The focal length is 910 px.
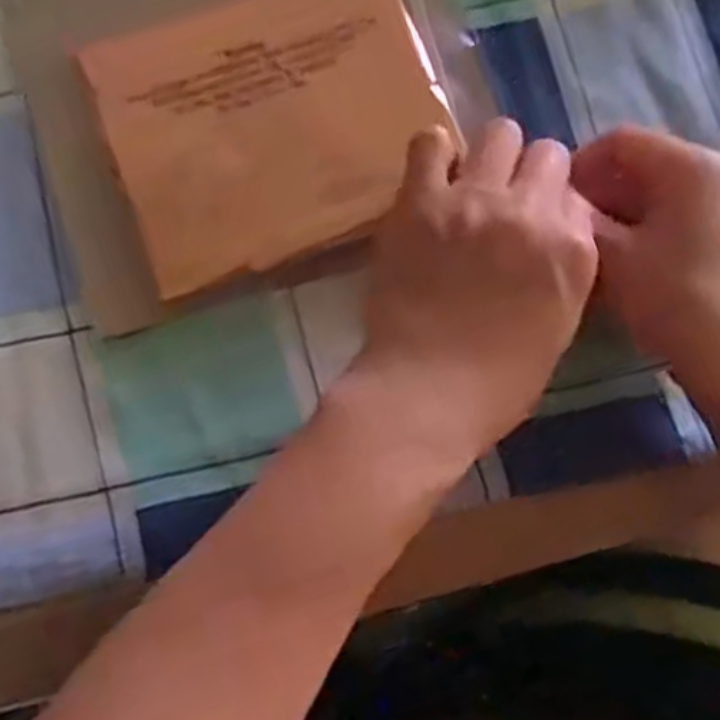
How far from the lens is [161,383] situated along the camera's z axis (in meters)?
0.370

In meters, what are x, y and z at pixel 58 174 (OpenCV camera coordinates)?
(-0.128, -0.079, 0.376)

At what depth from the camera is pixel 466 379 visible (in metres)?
0.304

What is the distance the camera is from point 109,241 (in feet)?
1.219

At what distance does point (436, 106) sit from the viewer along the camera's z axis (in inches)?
15.13

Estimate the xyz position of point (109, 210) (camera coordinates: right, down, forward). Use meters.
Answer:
(-0.105, -0.063, 0.374)

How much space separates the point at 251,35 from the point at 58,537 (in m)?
0.229

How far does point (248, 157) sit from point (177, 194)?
0.034m

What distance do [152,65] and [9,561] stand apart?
0.216 m

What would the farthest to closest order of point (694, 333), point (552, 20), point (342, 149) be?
point (552, 20)
point (342, 149)
point (694, 333)

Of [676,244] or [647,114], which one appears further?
[647,114]

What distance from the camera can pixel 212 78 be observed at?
390 mm

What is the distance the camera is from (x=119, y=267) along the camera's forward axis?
14.55 inches

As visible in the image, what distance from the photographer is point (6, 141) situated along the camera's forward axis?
0.378 m

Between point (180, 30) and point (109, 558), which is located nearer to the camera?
point (109, 558)

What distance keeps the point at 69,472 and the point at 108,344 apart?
5.3cm

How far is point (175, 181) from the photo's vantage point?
37.7cm

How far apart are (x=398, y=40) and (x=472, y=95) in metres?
0.040

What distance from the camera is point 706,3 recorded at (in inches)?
16.77

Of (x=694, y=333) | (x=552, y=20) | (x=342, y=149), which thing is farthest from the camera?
(x=552, y=20)

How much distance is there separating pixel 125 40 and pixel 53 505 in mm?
202

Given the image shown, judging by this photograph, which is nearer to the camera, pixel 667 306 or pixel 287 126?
pixel 667 306

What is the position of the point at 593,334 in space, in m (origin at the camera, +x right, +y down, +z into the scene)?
(0.089, -0.010, 0.359)
